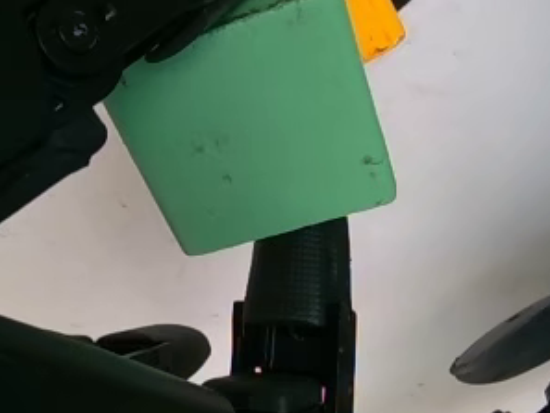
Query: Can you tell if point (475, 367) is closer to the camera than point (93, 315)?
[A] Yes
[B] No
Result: [A] Yes
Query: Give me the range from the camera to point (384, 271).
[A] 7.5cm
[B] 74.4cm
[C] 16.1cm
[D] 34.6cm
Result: [D] 34.6cm
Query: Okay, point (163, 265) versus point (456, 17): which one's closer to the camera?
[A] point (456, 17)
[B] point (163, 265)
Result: [A] point (456, 17)
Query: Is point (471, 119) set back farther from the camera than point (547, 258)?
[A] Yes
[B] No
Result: [B] No
